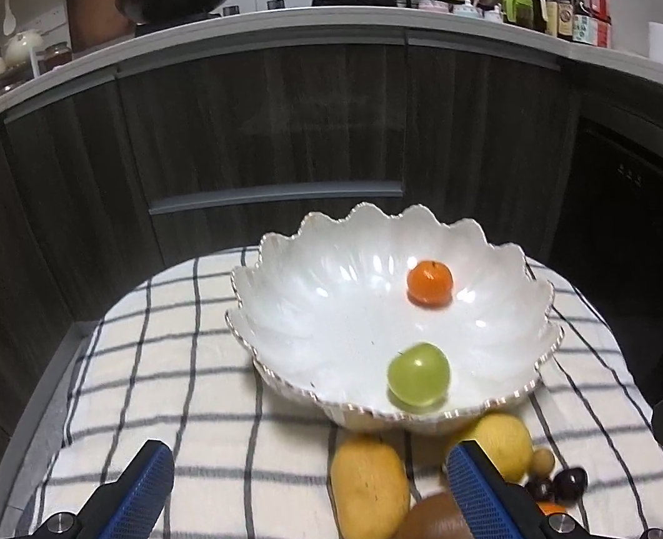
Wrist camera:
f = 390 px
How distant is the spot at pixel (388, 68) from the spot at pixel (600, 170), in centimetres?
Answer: Roughly 47.9 centimetres.
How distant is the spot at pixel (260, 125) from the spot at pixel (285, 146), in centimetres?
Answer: Roughly 6.9 centimetres.
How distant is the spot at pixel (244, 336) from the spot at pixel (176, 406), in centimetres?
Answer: Roughly 9.3 centimetres.
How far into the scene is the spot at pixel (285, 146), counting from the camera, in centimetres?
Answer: About 78.9 centimetres from the camera.
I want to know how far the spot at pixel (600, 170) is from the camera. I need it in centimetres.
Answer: That's 64.9 centimetres.
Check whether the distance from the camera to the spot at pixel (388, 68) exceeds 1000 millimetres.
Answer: no
